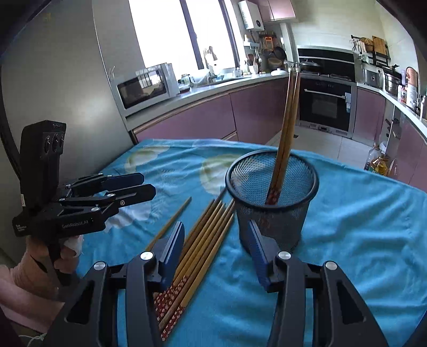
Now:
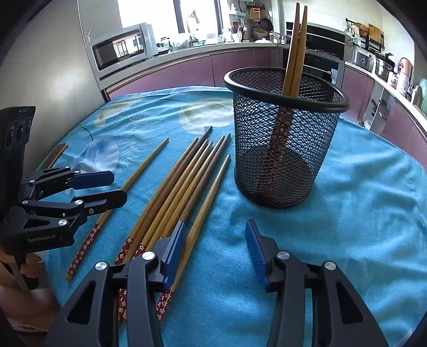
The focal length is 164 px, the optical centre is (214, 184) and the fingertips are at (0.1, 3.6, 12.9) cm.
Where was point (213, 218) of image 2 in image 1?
[219, 264]
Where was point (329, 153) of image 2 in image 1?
[321, 208]
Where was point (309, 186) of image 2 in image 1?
[295, 240]
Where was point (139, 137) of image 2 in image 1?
[167, 192]
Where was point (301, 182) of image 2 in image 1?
[289, 236]
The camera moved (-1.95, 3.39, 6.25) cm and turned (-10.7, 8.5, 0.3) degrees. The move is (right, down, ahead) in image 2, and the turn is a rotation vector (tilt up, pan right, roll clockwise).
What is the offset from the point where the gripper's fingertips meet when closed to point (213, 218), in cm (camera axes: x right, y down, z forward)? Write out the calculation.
In image 1: (219, 264)
Lens distortion: too large to triangulate
Depth ≈ 13.7 cm
Right of the camera = (x − centre x) × depth ÷ focal length = (213 − 214) × 13.7 ÷ 164 = -0.1 cm
Down from the camera = (y − centre y) × depth ÷ focal length = (218 − 184) × 13.7 ÷ 164 = 2.8 cm
Offset = (right, down, depth) − fingertips = (-0.1, 2.8, 13.7) − (0.1, 3.6, 12.9) = (-0.2, -0.8, 0.8) cm
Is that point where the fingertips would close? maybe
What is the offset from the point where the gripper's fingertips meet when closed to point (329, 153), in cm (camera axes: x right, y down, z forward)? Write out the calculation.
In image 1: (321, 208)
Lens distortion: too large to triangulate
Depth ≈ 17.1 cm
Right of the camera ≈ 15.0 cm
Down from the camera ≈ -4.1 cm
Offset = (right, down, depth) − fingertips = (15.0, -4.1, 17.1) − (0.1, 3.6, 12.9) = (14.9, -7.7, 4.2) cm
Is that point where the fingertips would close? no
